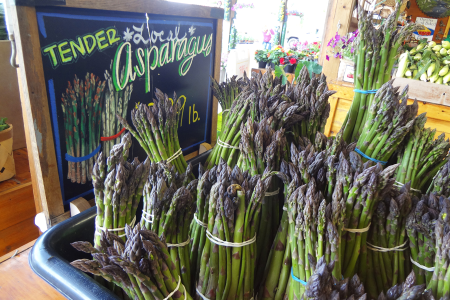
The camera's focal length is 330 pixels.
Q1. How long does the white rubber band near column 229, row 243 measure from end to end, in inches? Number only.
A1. 3.0

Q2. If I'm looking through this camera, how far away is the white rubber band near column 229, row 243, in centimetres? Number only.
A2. 53.6

